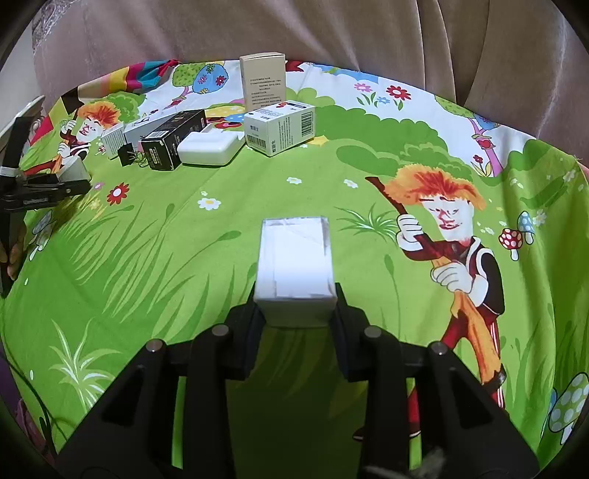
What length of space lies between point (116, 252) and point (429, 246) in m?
0.25

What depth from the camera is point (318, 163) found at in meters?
0.22

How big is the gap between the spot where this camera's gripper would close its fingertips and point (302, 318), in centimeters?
3.0

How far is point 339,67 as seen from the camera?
340mm

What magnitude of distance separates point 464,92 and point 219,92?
0.48 meters

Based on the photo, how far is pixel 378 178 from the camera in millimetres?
206

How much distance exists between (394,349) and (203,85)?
55.7cm

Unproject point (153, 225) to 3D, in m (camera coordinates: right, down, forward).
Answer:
(-0.119, -0.004, 0.160)

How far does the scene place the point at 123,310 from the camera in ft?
0.37

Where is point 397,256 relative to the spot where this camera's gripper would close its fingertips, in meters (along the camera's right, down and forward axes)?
(0.069, -0.018, 0.019)

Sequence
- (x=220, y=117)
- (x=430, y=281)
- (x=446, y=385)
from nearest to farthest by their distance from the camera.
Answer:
1. (x=446, y=385)
2. (x=430, y=281)
3. (x=220, y=117)

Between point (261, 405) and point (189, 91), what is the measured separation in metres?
0.56

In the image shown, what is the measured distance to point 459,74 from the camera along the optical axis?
0.24 meters

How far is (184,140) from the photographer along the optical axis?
204 millimetres

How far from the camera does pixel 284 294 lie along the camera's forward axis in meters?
0.09

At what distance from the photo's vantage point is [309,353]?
107mm

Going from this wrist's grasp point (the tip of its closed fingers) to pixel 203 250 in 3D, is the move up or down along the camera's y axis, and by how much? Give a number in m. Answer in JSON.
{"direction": "up", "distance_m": 0.023}

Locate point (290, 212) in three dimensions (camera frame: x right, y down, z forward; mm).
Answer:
(-6, -13, 172)

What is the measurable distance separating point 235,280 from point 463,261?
170mm

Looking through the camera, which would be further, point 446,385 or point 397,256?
point 397,256

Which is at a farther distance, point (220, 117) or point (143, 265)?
point (220, 117)

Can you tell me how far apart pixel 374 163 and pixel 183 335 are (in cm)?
22.8

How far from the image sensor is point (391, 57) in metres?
0.28

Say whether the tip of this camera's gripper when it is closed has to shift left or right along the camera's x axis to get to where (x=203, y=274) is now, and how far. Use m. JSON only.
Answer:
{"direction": "left", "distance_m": 0.062}

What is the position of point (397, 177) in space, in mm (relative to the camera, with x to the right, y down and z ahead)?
(101, -54, 209)

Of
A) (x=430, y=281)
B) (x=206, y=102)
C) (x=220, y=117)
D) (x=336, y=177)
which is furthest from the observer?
(x=206, y=102)
